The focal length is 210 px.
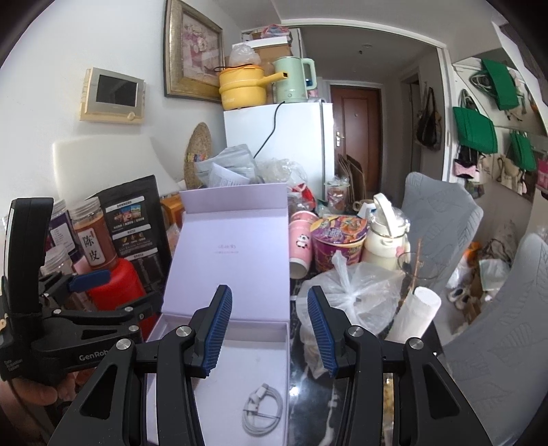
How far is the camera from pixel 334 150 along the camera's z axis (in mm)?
876

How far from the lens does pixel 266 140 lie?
2.894 feet

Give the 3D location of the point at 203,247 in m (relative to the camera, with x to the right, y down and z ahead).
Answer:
(-0.125, 0.025, 0.385)

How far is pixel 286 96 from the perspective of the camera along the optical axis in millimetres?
803

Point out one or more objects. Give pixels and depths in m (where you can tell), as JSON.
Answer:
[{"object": "box", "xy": [234, 366], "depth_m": 0.283}, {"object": "coiled white cable", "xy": [261, 408]}]

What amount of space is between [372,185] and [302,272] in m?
3.69

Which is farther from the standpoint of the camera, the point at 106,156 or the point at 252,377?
the point at 106,156

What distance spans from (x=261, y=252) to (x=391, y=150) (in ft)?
11.31

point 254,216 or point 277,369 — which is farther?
point 254,216

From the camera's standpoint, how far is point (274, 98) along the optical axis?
90.1 cm

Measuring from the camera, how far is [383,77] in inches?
84.70

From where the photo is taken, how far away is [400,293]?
0.897 feet

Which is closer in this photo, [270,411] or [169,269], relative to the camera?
[270,411]

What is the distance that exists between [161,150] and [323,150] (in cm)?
66.8

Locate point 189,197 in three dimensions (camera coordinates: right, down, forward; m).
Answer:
(-0.168, -0.077, 0.415)

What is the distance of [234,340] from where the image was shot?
326 mm

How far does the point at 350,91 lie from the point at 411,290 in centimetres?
382.1

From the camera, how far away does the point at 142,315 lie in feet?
0.43
